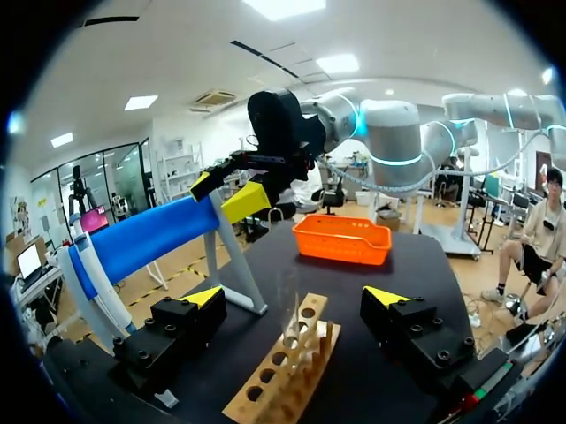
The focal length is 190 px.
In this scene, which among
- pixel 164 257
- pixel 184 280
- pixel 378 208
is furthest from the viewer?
pixel 378 208

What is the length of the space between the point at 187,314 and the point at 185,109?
16.780ft

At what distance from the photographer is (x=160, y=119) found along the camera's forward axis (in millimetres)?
3381

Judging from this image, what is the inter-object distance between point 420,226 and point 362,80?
2864mm

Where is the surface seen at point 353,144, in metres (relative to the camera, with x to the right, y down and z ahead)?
(1.675, -2.051, 4.579)

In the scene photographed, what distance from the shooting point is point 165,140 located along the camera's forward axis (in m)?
3.67

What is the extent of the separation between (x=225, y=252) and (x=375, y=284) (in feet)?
6.93

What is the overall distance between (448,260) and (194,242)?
3.38 metres

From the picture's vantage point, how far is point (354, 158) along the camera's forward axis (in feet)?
12.47

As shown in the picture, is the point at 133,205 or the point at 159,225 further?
the point at 133,205

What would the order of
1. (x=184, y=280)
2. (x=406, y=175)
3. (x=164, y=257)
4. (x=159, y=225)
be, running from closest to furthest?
(x=159, y=225) → (x=406, y=175) → (x=184, y=280) → (x=164, y=257)

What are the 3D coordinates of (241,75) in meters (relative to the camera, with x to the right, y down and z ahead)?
(-0.866, -2.551, 2.489)

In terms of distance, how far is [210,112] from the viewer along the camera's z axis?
4.04 meters

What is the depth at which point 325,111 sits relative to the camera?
0.24 m

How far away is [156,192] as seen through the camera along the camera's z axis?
12.686 feet

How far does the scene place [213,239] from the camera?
14.53 inches

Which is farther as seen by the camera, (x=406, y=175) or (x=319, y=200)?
(x=319, y=200)

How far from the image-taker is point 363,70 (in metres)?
2.37

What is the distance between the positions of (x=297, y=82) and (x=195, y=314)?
4.22 meters

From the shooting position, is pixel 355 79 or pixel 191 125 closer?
pixel 355 79

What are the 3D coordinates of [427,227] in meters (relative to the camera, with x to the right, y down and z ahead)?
(1.891, 0.098, 2.106)

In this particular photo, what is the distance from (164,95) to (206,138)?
2458 mm

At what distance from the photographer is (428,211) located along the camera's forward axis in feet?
9.75
